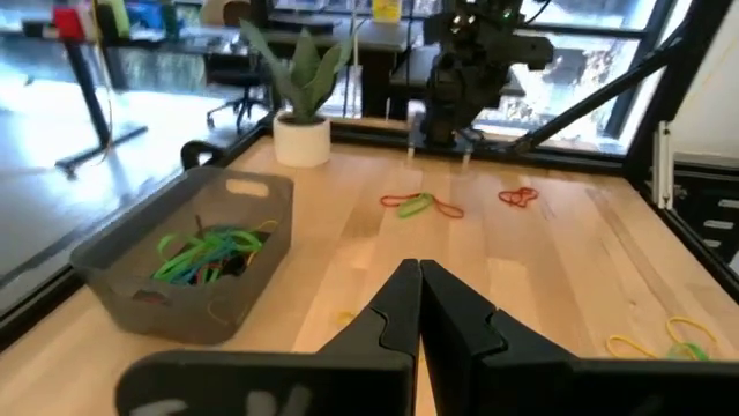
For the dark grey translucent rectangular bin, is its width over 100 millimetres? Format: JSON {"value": true}
